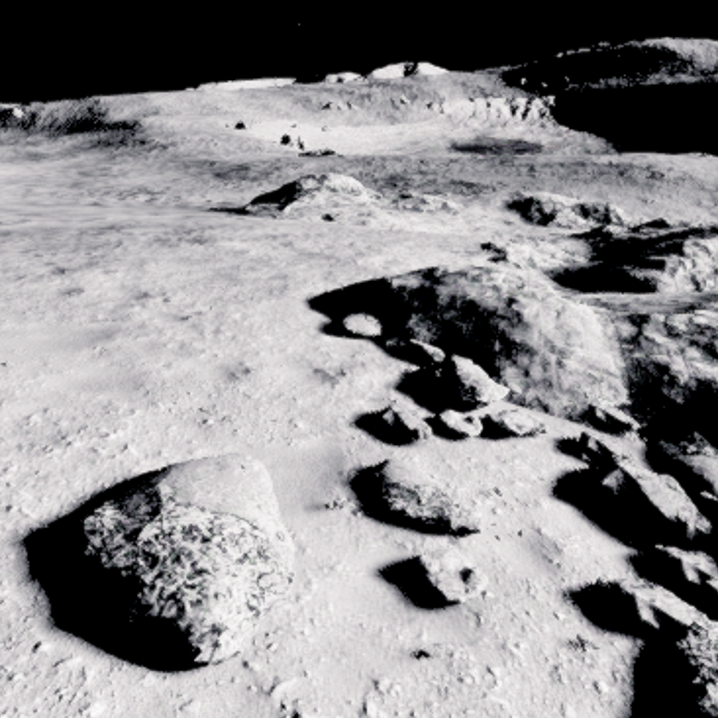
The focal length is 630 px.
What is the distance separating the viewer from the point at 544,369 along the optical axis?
28.2ft

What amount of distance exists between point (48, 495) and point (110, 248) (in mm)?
11056

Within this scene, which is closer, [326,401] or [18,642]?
[18,642]

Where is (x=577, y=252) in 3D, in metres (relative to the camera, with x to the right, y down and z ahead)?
(9.50, -4.55, 27.06)

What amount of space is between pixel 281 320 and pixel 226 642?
689 centimetres

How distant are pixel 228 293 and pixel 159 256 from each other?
3571mm

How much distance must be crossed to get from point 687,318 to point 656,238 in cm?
1636

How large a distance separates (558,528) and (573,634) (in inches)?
53.8

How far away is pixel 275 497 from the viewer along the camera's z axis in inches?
194

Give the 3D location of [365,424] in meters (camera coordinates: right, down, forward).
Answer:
(0.09, 0.73, 6.78)

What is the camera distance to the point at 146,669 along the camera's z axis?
340cm

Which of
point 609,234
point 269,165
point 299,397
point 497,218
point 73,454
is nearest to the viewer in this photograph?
point 73,454

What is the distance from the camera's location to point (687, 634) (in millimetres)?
4122

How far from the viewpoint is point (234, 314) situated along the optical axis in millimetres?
9991

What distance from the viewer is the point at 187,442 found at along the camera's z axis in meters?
5.82

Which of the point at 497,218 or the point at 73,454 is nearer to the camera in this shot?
the point at 73,454

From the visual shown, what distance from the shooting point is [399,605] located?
4.18 m

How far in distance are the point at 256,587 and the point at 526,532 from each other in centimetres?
254

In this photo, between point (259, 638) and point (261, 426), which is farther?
point (261, 426)

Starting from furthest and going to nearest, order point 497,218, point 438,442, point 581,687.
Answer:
point 497,218 > point 438,442 > point 581,687

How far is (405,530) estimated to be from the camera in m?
5.03

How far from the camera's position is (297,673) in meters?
3.51

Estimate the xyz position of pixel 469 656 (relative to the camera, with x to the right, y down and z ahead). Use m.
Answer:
(0.71, 1.91, 3.84)
